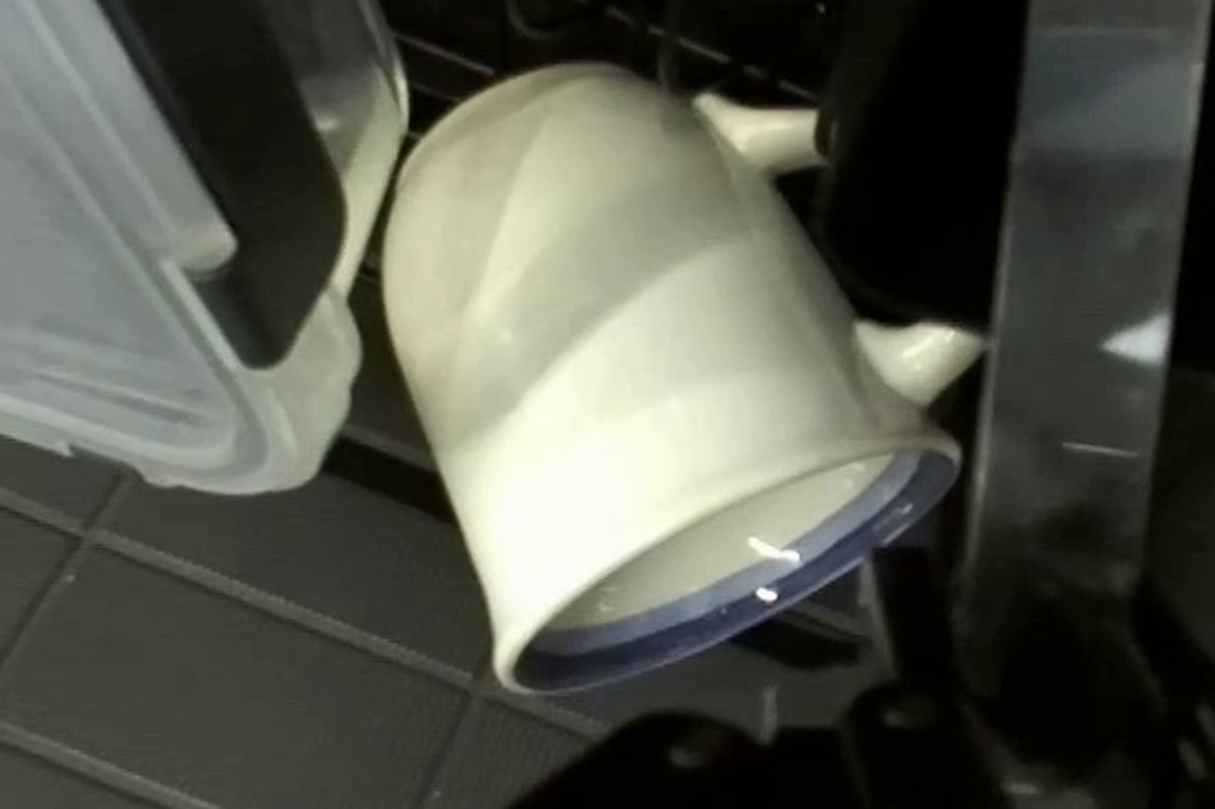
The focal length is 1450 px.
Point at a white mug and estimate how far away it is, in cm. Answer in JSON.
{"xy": [648, 331], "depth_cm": 23.4}
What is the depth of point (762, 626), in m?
0.31
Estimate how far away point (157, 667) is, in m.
0.33
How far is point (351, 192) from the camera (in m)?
0.21
